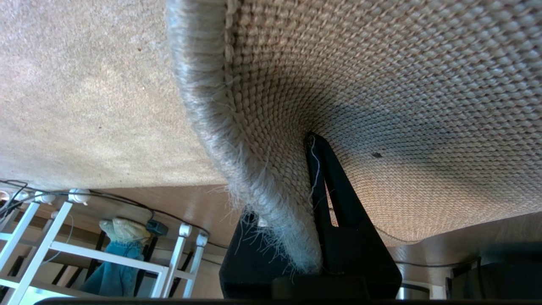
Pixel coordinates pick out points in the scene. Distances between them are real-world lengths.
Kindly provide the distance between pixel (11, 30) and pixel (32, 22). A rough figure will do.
3 centimeters.
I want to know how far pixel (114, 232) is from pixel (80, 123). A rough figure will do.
93 centimeters.
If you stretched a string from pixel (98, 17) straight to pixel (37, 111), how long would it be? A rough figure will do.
25 centimeters.
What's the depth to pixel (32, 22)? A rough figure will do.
22 centimeters.
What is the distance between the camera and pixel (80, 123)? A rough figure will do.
38 centimeters.
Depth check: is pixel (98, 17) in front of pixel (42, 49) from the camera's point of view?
Yes.
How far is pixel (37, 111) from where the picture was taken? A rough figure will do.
37 centimeters.
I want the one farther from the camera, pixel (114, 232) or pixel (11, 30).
Pixel (114, 232).
